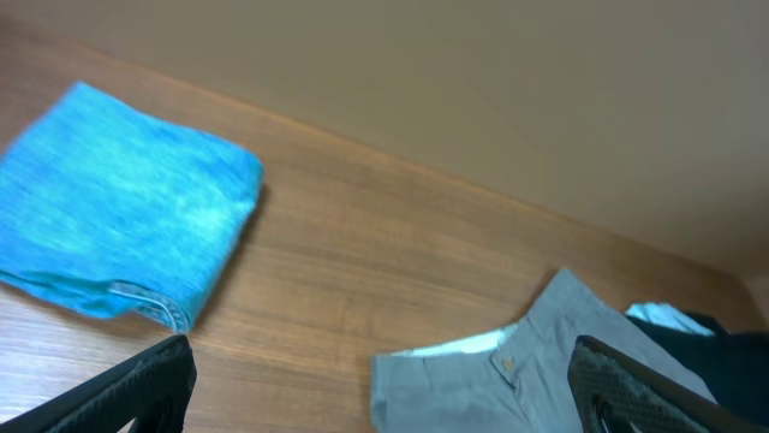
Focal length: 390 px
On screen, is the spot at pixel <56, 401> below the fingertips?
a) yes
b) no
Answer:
a
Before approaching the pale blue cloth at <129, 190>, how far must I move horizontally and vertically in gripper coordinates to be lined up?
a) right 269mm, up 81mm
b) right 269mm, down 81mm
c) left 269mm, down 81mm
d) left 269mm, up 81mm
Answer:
c
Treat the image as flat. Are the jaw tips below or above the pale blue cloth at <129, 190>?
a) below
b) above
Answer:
a
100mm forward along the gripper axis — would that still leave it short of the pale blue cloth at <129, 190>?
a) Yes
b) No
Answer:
a
